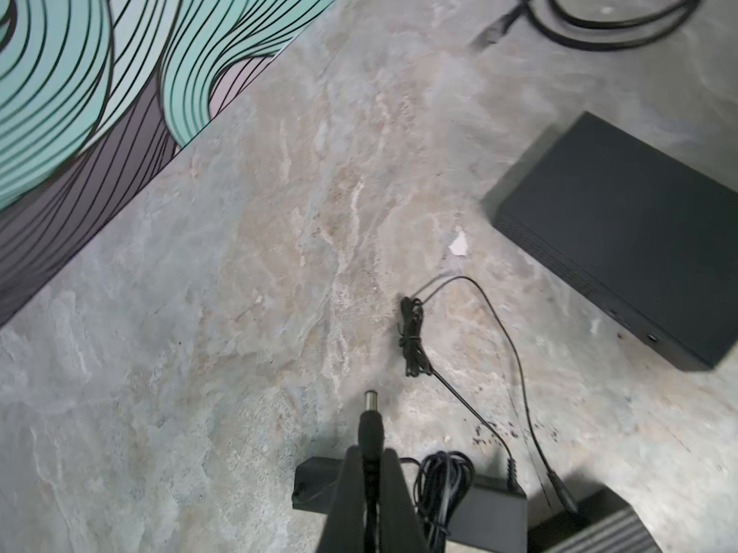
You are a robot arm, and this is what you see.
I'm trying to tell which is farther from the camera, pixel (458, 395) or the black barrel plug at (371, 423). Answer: Pixel (458, 395).
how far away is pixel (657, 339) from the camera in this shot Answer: 20.7 cm.
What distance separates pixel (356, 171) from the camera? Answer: 31.0 cm.
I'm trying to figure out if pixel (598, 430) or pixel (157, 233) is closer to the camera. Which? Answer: Pixel (598, 430).
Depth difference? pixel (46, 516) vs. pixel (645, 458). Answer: 8.9 cm.
